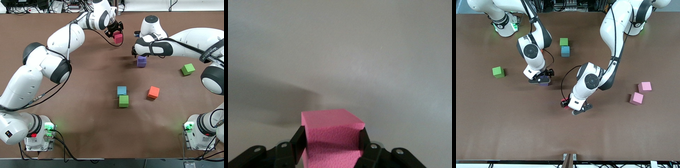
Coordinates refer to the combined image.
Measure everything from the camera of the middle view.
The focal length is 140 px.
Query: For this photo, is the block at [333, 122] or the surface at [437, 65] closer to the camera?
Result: The block at [333, 122]
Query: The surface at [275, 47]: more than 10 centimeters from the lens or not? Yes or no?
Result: Yes
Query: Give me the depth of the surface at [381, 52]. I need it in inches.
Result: 10.3 inches
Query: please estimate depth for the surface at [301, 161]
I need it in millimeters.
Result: 256 millimeters
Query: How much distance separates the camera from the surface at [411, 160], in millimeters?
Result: 95 millimeters
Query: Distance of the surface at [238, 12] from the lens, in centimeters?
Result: 18.8 centimeters
